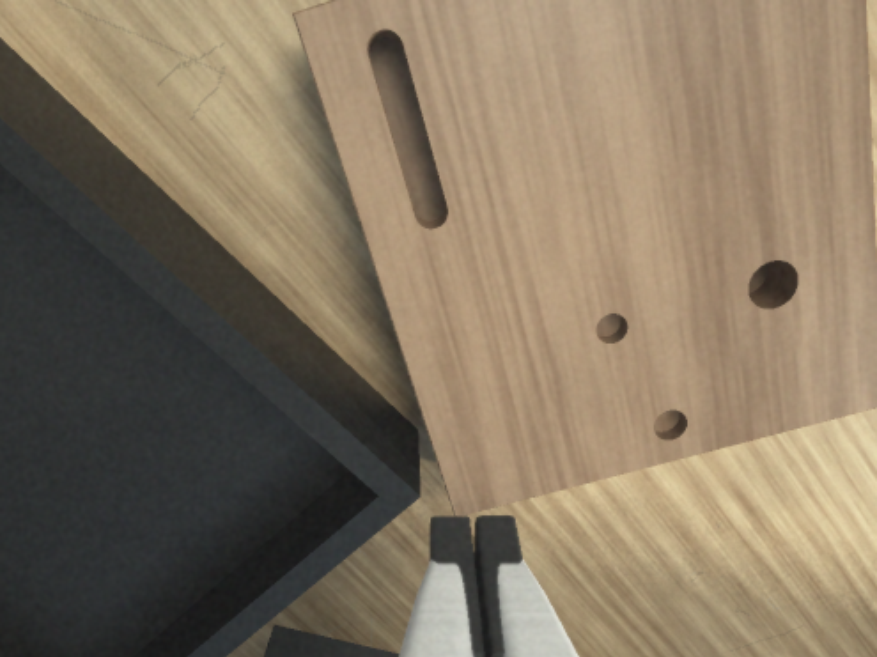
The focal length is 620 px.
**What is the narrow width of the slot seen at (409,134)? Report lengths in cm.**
roughly 0.8 cm

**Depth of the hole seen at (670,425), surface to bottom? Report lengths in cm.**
roughly 0.5 cm

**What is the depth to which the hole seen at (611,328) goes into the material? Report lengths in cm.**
roughly 0.6 cm

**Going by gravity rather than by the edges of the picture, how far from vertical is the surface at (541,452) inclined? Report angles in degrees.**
roughly 90°

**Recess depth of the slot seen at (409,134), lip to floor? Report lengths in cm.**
roughly 1.3 cm

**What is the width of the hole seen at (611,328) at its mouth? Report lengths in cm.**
roughly 0.8 cm

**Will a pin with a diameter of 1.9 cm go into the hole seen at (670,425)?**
no

